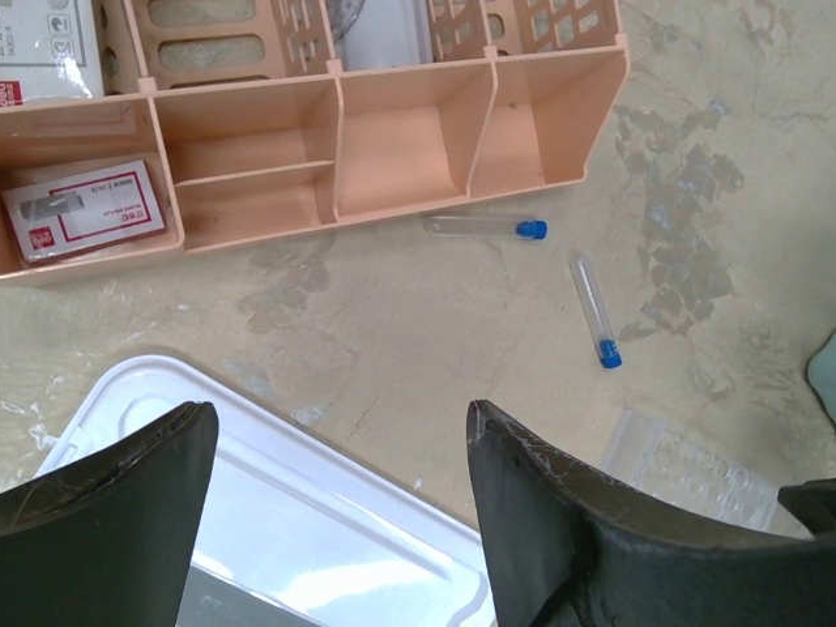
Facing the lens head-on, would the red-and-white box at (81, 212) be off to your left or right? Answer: right
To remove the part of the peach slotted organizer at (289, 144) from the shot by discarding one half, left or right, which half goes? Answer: left
